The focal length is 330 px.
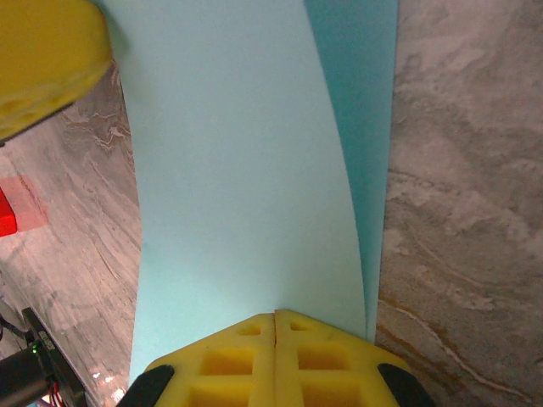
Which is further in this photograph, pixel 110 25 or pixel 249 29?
pixel 110 25

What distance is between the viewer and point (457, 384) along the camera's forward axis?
0.06m

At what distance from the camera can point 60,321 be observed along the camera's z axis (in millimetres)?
329

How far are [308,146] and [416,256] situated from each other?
0.102 ft

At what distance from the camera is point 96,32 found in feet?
0.28

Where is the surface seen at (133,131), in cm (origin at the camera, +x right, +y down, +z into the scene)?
(-5.2, -2.7, 12.4)

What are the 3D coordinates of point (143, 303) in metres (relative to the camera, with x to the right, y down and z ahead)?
(-0.063, 0.049, 0.162)

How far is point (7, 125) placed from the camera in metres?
0.10

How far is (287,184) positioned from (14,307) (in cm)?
70.3

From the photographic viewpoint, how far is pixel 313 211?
0.248 ft

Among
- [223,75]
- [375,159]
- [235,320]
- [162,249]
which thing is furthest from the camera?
[162,249]

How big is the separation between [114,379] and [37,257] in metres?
0.16

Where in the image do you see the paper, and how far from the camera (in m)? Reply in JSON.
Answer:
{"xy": [247, 170], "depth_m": 0.087}

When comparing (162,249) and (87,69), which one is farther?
(162,249)

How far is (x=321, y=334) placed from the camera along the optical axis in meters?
0.08

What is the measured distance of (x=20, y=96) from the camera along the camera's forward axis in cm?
8.0

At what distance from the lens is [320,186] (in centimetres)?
7.2

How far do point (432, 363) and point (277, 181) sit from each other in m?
0.05
